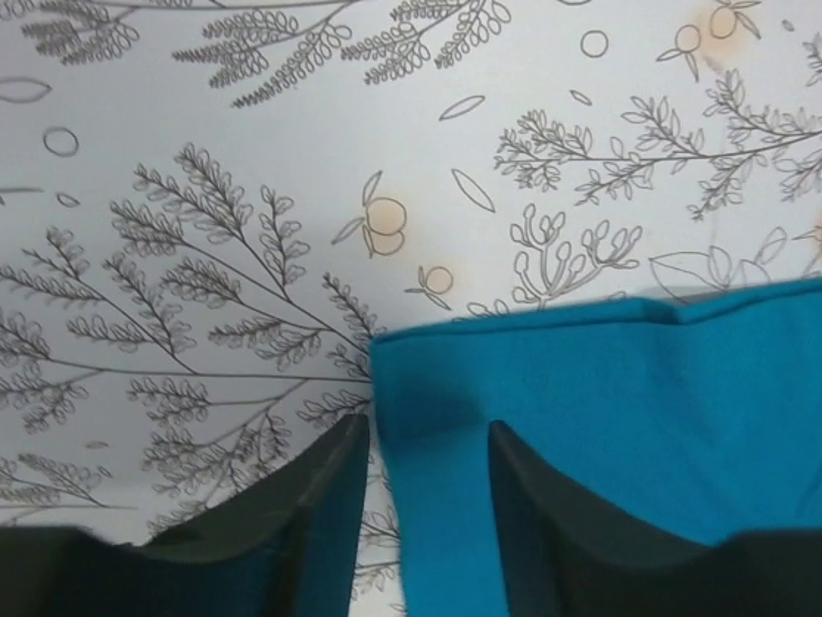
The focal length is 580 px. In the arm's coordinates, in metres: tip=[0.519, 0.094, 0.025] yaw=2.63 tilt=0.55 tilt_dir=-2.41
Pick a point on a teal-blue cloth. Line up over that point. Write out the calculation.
Teal-blue cloth: at (753, 408)
Spot straight below the gripper: (418, 416)
Offset right in the picture ≈ 0.100 m
Offset up in the picture ≈ -0.004 m
Picture right, in the arm's axes = (cos(yaw), sin(yaw)) = (cos(2.63), sin(2.63)) = (-0.872, 0.490)
Picture up, in the arm's axes = (-sin(yaw), cos(yaw)) = (-0.490, -0.872)
Move = offset right × picture right + offset up × picture up = 0.100 × (-0.872, 0.490) + (-0.004) × (-0.490, -0.872) = (-0.085, 0.052) m
New position = tip + move = (0.519, 0.094) + (-0.085, 0.052) = (0.434, 0.146) m
Length of the move = √((-0.085)² + 0.052²) = 0.100 m
Lined up before the move (within 0.02 m)? 0.100 ≥ 0.02, so no
